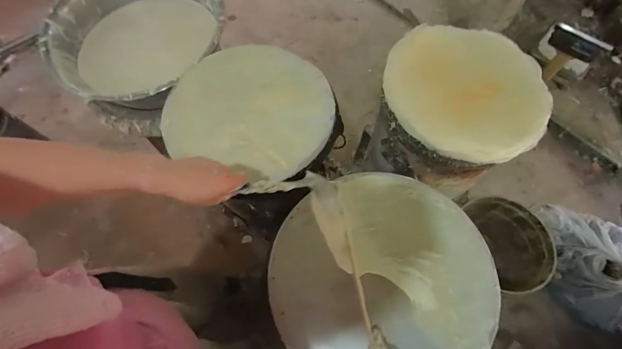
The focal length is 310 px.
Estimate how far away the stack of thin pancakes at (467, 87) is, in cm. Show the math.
Opposite edges: (383, 96), (552, 96)
Real size ≈ 40.1 cm
Size in the image = 552 - 383 = 169 px
Distance = focal length × real size / size in the image = 310 × 40.1 / 169 = 73.6 cm
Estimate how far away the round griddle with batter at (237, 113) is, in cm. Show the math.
Opposite edges: (162, 113), (335, 113)
Real size ≈ 39.7 cm
Size in the image = 335 - 162 = 173 px
Distance = focal length × real size / size in the image = 310 × 39.7 / 173 = 71.1 cm
